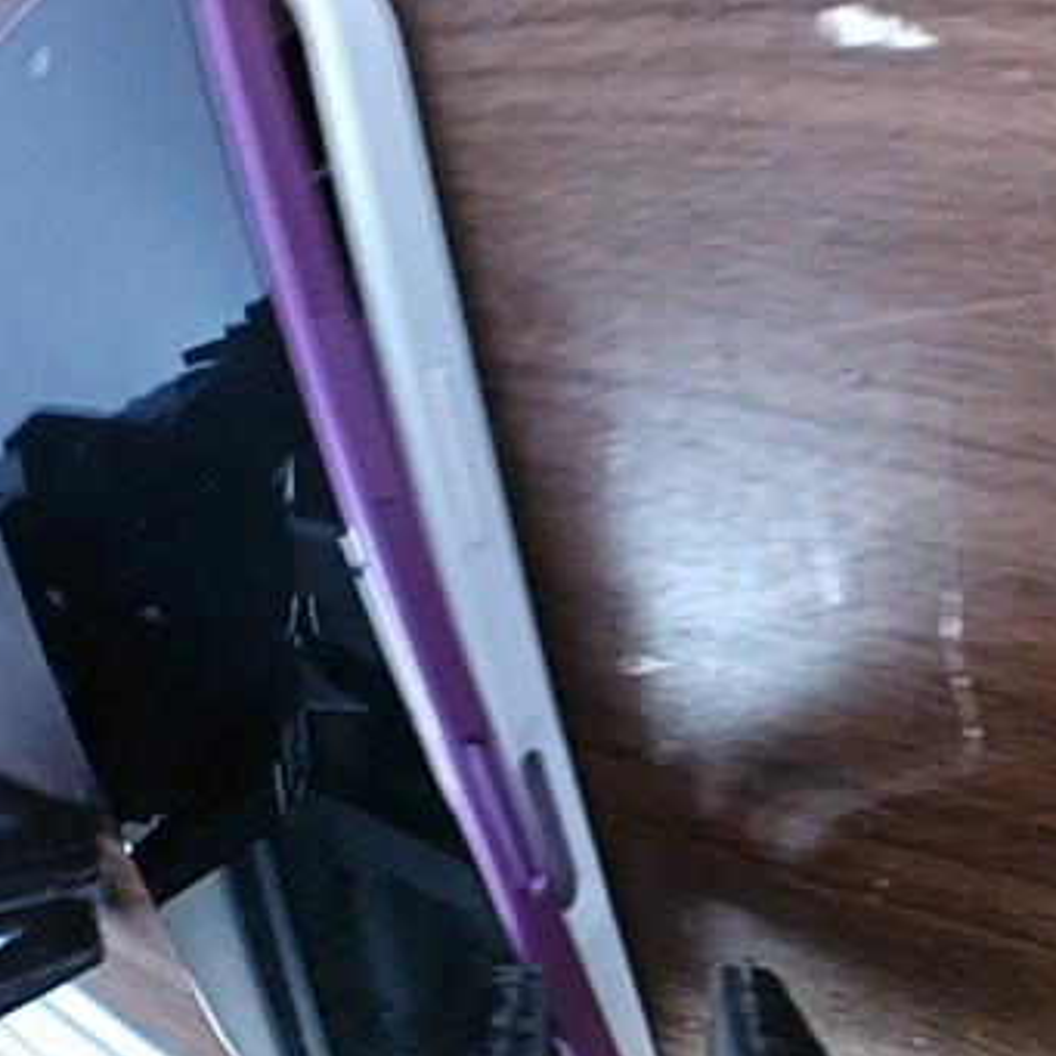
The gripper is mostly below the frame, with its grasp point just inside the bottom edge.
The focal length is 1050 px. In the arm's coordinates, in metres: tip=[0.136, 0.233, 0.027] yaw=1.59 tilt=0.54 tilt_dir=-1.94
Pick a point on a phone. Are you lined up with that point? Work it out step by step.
Phone: at (190, 453)
Going straight down, the gripper lands at: (707, 920)
Offset right in the image ≈ -0.046 m
Offset up in the image ≈ 0.054 m
Image right, in the arm's axes = (cos(yaw), sin(yaw)) = (cos(1.59), sin(1.59)) = (-0.019, 1.000)
Image up, in the arm's axes = (-sin(yaw), cos(yaw)) = (-1.000, -0.019)
Move = offset right × image right + offset up × image up = -0.046 × (-0.019, 1.000) + 0.054 × (-1.000, -0.019) = (-0.053, -0.047) m
Goal = tip + move = (0.136, 0.233) + (-0.053, -0.047) = (0.083, 0.186) m
Length of the move = √((-0.053)² + (-0.047)²) = 0.071 m
Lined up (within 0.02 m)? 0.071 ≥ 0.02, so no
